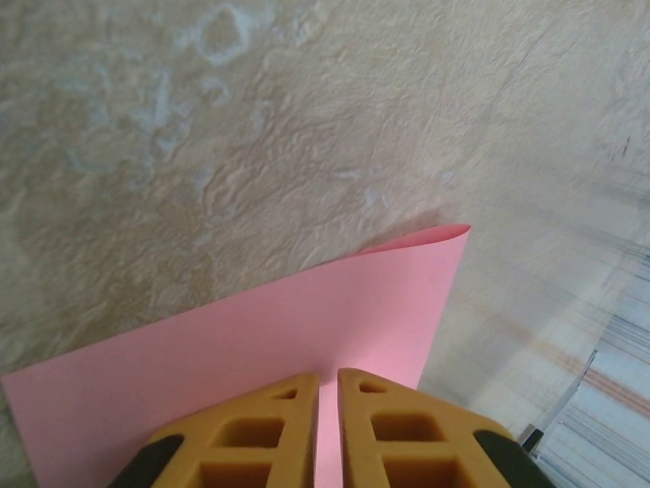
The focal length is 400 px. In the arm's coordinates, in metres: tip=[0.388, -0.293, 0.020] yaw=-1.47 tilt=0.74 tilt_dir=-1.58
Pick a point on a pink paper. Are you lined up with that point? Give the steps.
Pink paper: at (364, 310)
Going straight down, the gripper lands at: (323, 385)
Offset right in the image ≈ 0.012 m
Offset up in the image ≈ 0.016 m
Image right, in the arm's axes = (cos(yaw), sin(yaw)) = (cos(-1.47), sin(-1.47)) = (0.101, -0.995)
Image up, in the arm's axes = (-sin(yaw), cos(yaw)) = (0.995, 0.101)
Move = offset right · image right + offset up · image up = 0.012 · (0.101, -0.995) + 0.016 · (0.995, 0.101) = (0.017, -0.010) m
New position = tip + move = (0.388, -0.293) + (0.017, -0.010) = (0.405, -0.303) m
Distance to move = √(0.017² + (-0.010)²) = 0.01972 m
Lined up (within 0.02 m)? 0.01972 < 0.02, so yes
